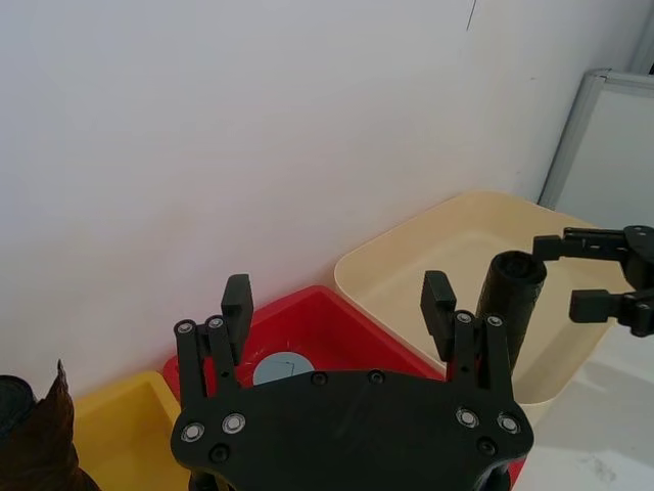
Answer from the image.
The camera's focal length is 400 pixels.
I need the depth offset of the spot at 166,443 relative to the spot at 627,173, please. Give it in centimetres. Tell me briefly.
Looks like -40.4 centimeters.
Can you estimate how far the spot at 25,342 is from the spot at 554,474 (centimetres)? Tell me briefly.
Looks like 43.3 centimeters.
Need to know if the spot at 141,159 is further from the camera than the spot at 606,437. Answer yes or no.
No.
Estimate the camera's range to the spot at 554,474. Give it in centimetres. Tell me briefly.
That's 34.7 centimeters.
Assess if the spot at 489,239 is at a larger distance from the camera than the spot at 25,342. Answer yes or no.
Yes.
